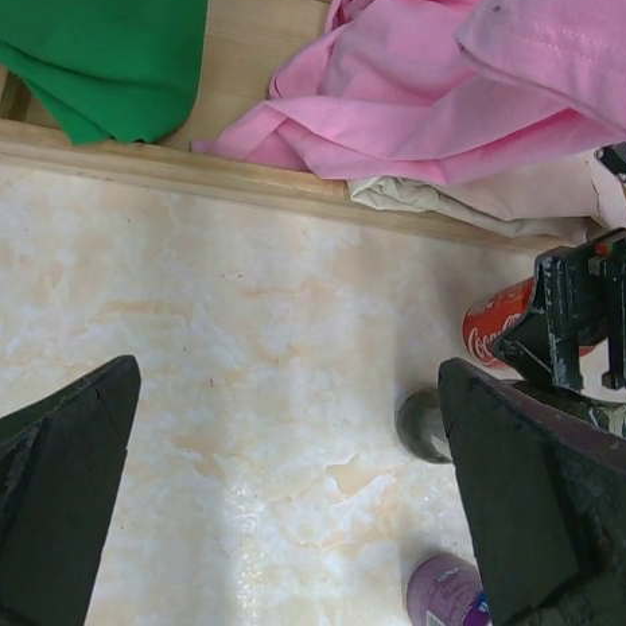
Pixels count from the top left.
The gap between the jaw tips and the purple can is about 29.4 centimeters.
